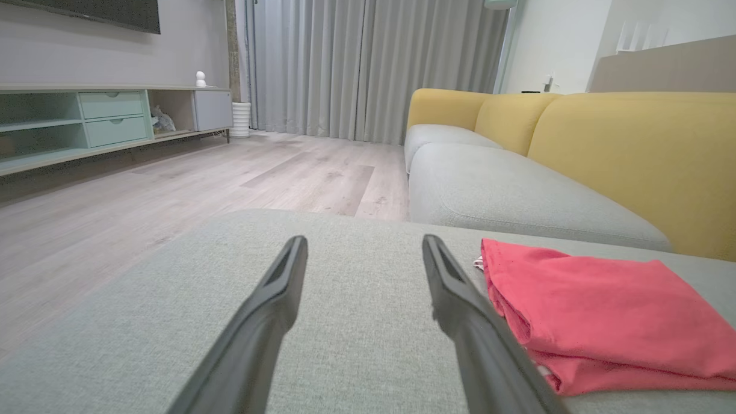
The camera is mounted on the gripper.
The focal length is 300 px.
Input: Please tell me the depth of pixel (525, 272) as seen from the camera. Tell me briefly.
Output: Depth: 0.9 ft.
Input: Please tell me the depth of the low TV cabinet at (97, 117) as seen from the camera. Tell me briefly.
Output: Depth: 5.0 ft.
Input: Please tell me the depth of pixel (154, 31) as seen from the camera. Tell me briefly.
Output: Depth: 6.8 ft.
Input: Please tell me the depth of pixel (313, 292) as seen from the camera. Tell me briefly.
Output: Depth: 0.9 ft.
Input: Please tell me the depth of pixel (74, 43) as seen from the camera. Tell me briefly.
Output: Depth: 5.3 ft.
